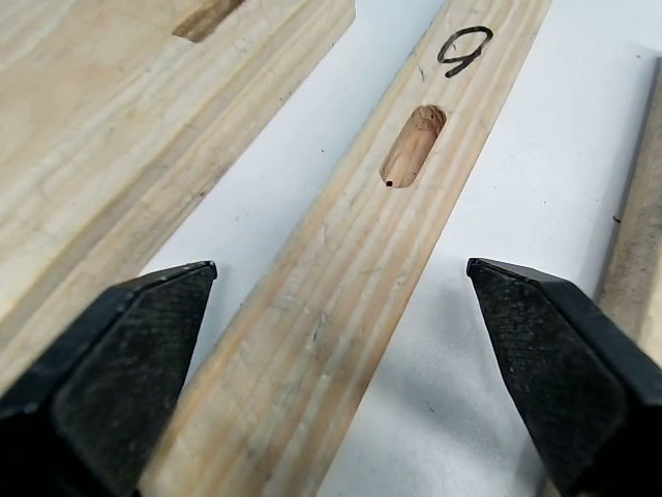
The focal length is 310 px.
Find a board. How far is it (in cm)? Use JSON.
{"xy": [265, 411], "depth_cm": 8.1}
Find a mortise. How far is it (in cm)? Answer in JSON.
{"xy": [415, 140], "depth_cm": 11.8}
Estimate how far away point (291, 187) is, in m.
0.125
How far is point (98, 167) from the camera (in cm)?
10.3
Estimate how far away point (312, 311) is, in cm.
9.1
